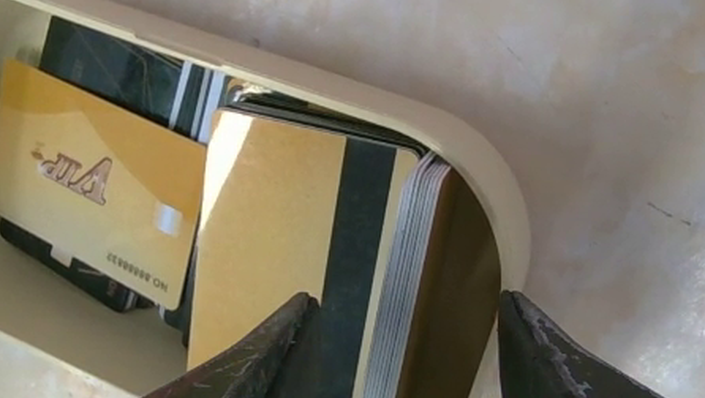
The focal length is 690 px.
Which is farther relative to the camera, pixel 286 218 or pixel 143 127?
pixel 143 127

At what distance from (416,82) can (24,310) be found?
143 millimetres

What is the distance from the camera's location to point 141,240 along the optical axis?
21.7 cm

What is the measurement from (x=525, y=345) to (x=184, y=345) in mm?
135

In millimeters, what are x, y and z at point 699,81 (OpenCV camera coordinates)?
(87, -30, 163)

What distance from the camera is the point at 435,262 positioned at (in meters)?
0.150

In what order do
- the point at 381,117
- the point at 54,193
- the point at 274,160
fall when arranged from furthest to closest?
1. the point at 54,193
2. the point at 274,160
3. the point at 381,117

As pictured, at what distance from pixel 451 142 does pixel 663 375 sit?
94 mm

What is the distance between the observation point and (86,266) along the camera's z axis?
0.235m

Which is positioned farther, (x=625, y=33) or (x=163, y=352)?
(x=163, y=352)

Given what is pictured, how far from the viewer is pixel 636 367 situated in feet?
0.602

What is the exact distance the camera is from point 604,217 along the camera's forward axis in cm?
17.9

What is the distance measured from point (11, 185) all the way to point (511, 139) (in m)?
0.166

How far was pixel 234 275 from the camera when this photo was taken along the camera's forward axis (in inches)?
7.39

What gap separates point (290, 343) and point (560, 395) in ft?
0.147

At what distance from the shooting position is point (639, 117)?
171mm

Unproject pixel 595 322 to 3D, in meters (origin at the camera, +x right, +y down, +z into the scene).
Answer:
(0.068, 0.035, 0.186)

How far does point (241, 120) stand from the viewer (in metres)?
0.175

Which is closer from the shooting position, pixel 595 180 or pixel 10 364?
pixel 595 180

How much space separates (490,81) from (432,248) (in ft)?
0.198

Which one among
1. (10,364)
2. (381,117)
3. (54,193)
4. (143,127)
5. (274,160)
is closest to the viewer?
(381,117)

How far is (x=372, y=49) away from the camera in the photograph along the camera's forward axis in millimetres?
196

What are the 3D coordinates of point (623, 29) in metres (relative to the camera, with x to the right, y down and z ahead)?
(0.069, -0.043, 0.168)
